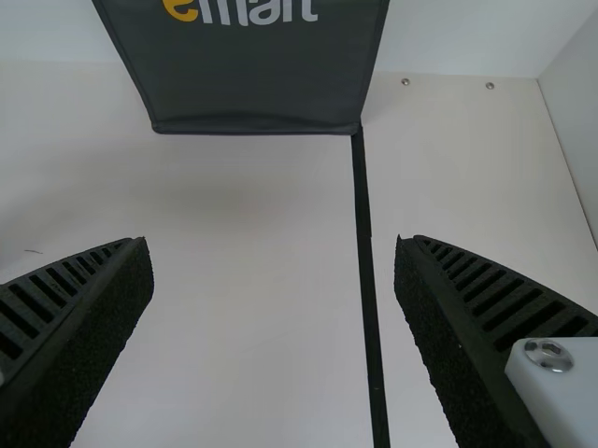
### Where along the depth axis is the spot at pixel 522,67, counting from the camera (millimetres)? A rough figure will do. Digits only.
586

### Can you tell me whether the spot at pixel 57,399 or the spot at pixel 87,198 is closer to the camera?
spot at pixel 57,399

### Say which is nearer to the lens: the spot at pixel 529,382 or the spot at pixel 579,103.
spot at pixel 529,382

